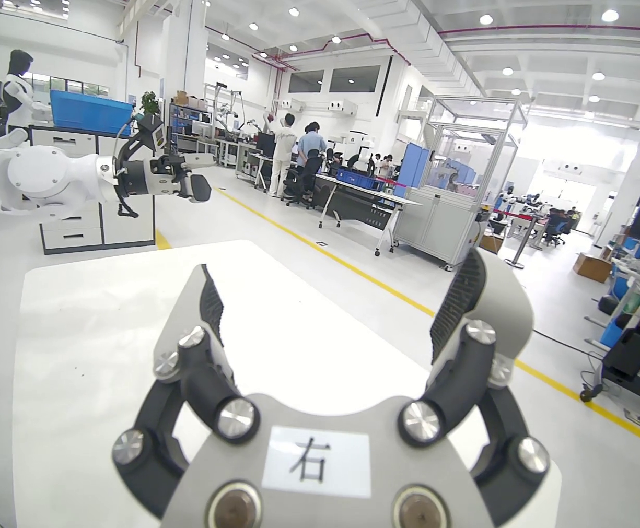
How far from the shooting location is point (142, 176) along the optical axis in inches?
16.17

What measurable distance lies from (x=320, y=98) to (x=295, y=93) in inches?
31.37

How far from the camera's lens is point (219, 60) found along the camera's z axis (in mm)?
5640

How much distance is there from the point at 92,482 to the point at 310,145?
16.675 ft

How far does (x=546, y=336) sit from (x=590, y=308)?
147.8cm

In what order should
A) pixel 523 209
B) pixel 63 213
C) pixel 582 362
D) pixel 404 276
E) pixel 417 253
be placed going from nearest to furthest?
1. pixel 63 213
2. pixel 582 362
3. pixel 404 276
4. pixel 417 253
5. pixel 523 209

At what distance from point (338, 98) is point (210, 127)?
3.313m

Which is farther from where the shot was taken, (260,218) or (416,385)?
(260,218)

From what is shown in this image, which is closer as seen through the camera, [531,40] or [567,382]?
[567,382]

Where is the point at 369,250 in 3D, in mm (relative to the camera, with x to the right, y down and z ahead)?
(678, -189, 3232)

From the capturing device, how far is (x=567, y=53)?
3542mm

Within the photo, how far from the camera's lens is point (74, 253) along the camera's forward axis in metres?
1.936

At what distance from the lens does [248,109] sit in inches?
251.20

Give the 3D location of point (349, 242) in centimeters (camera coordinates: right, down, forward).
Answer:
(44.0, -30.5, 338.3)

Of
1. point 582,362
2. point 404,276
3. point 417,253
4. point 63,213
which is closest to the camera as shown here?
point 63,213

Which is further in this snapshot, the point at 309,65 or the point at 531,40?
the point at 309,65

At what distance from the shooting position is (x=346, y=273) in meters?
2.508

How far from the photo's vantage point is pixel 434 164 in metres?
3.158

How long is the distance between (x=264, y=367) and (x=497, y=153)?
127.37 inches

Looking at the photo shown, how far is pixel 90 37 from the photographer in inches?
170.63

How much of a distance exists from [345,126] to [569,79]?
15.456ft

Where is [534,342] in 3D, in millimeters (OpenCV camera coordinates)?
(1785, 651, 1980)

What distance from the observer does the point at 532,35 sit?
336.9 centimetres
